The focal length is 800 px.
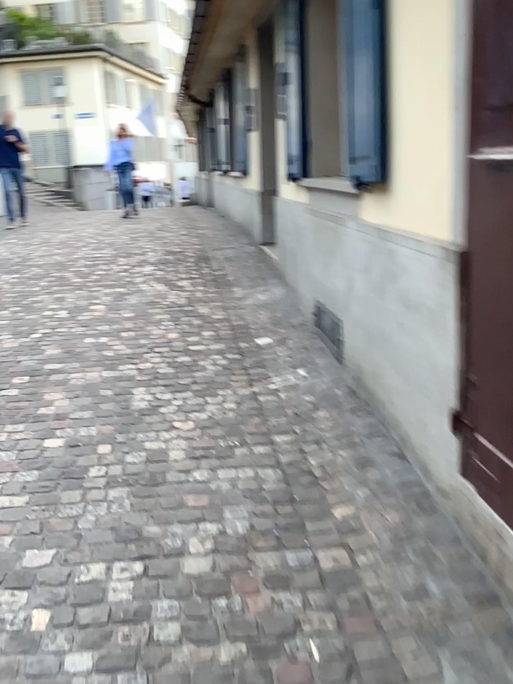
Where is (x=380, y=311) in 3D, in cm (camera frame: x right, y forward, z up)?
(50, 322, 12)

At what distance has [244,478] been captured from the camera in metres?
3.05

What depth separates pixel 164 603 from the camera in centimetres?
230

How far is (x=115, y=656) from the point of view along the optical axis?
6.83 ft

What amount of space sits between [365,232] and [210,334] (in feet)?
5.94

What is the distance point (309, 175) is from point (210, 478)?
2263 mm

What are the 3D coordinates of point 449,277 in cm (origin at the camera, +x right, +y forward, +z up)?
(58, 244, 19)

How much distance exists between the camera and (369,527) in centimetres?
264

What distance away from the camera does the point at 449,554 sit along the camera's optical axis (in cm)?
244

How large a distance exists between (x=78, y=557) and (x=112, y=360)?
206 cm

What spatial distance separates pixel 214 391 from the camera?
3987 mm

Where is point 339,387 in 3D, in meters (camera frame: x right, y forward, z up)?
(0.40, 3.95, -0.22)

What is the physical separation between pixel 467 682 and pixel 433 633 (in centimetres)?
19

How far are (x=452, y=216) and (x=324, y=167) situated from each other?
6.60 ft

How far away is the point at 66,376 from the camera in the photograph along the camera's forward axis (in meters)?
4.27

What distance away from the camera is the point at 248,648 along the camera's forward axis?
210 cm

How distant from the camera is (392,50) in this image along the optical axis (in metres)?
2.83

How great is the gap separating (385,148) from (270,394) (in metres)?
1.40
